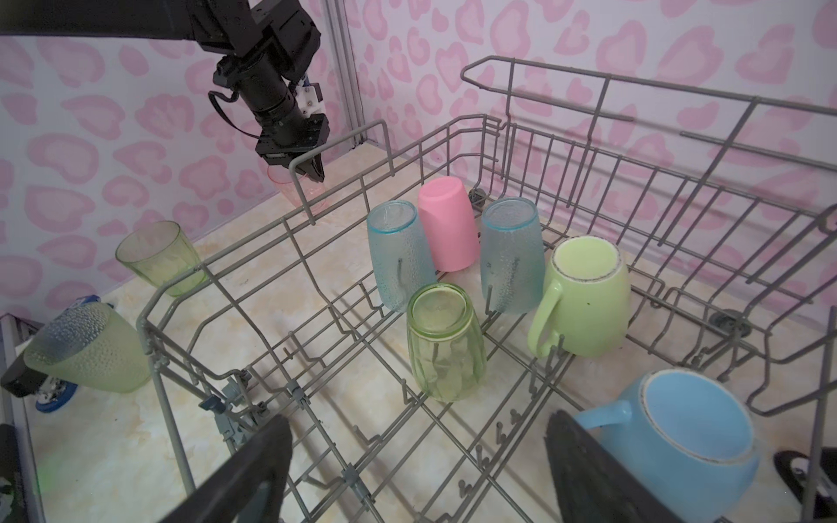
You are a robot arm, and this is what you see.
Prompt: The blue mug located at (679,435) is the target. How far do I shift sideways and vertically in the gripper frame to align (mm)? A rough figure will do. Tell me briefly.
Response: It's 163 millimetres right and 81 millimetres down.

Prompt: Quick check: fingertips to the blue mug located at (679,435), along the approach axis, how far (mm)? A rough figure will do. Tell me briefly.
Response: Still 52 millimetres.

